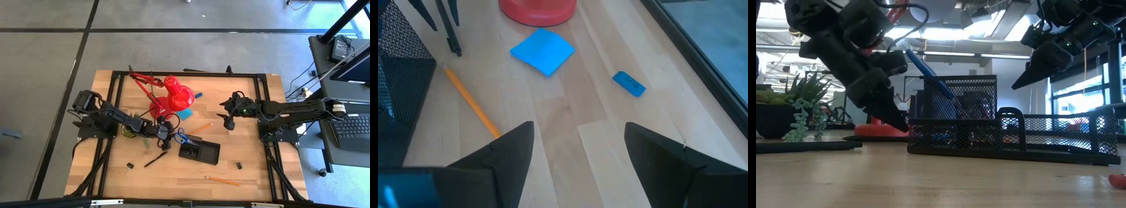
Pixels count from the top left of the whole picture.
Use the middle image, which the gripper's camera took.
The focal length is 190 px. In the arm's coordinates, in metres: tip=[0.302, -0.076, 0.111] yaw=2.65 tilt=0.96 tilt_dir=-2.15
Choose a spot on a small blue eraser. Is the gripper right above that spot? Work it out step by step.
Small blue eraser: at (628, 83)
Spot straight below the gripper: (557, 182)
Gap right in the image ≈ 0.107 m
Gap up in the image ≈ 0.143 m
Image right, in the arm's axes = (cos(yaw), sin(yaw)) = (cos(2.65), sin(2.65)) = (-0.882, 0.472)
Image up, in the arm's axes = (-sin(yaw), cos(yaw)) = (-0.472, -0.882)
Move = gap right × image right + gap up × image up = 0.107 × (-0.882, 0.472) + 0.143 × (-0.472, -0.882) = (-0.162, -0.076) m
Goal = tip + move = (0.302, -0.076) + (-0.162, -0.076) = (0.140, -0.152) m
Length of the move = √((-0.162)² + (-0.076)²) = 0.179 m
Lined up (within 0.02 m)? 0.179 ≥ 0.02, so no
